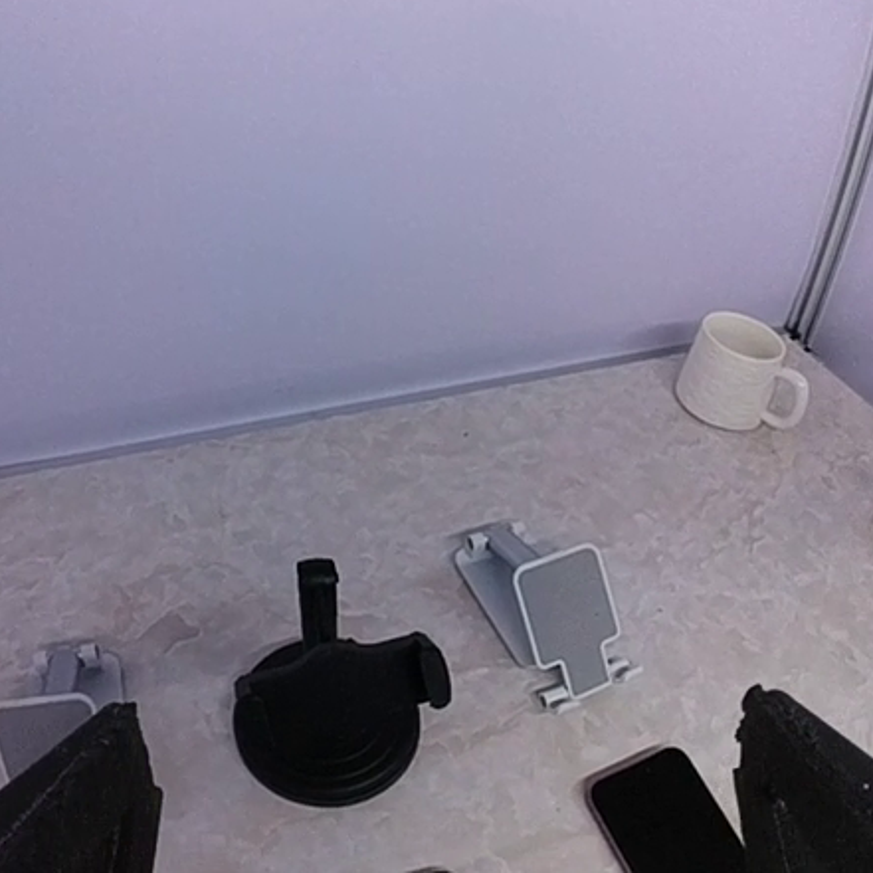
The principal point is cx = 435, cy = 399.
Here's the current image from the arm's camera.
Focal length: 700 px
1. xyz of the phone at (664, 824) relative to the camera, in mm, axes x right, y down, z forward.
(133, 247, 340)
